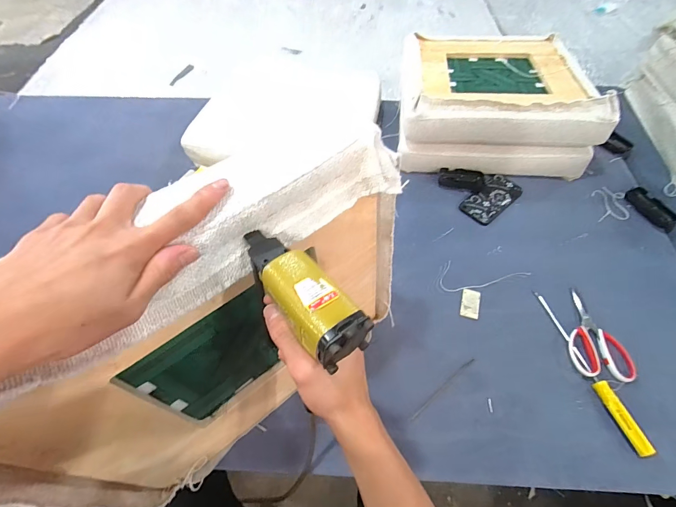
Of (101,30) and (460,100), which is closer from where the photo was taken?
(460,100)

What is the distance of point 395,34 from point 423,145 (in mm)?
1196

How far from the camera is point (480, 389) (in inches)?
23.71

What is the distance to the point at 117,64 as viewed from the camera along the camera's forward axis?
5.148 feet

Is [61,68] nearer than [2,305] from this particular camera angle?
No

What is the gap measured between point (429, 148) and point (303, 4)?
1.673 meters

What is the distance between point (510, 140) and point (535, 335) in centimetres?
45.5

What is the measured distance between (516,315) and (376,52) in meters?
1.401

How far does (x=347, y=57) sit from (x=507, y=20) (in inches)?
36.77

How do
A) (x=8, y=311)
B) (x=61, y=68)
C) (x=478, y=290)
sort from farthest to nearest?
1. (x=61, y=68)
2. (x=478, y=290)
3. (x=8, y=311)

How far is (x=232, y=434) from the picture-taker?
1.740 feet

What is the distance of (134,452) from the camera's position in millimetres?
398

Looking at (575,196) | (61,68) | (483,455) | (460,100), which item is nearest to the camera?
(483,455)

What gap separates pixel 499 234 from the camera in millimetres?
795

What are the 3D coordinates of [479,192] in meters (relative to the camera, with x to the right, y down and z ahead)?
(0.353, -0.151, 0.843)

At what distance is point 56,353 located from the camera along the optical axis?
20.2 cm

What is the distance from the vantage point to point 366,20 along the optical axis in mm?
1814

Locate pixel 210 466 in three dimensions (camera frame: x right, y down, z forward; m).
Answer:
(-0.200, 0.336, 0.535)

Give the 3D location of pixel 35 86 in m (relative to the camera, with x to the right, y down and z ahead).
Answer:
(-1.313, -0.726, 1.470)

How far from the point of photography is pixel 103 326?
22.4 cm

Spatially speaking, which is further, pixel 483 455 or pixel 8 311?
pixel 483 455

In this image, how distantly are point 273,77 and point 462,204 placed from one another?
106.8 centimetres

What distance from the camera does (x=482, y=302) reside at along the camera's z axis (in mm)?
693
